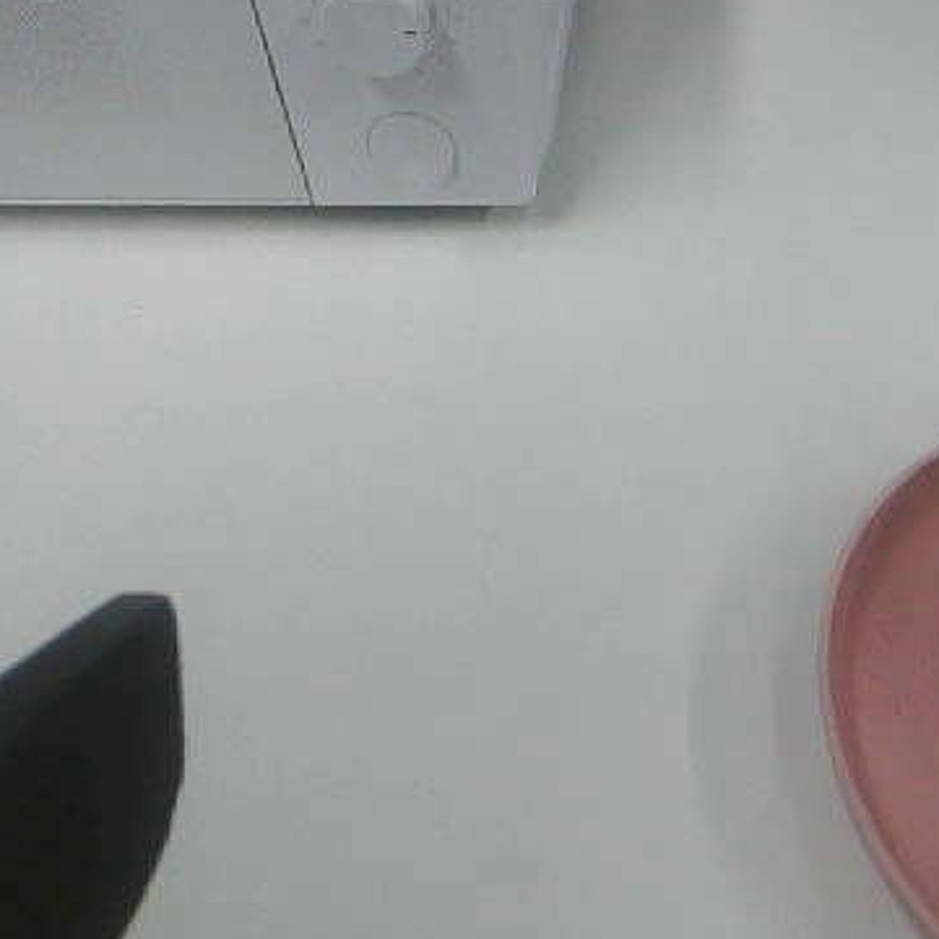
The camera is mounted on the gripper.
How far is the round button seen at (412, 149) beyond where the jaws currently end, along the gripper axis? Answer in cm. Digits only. 40.8
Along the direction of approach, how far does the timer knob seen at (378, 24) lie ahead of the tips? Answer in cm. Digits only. 36.6
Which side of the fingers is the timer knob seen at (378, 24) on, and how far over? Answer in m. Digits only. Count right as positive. -0.073
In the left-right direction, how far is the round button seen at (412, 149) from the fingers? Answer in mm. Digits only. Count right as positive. -70
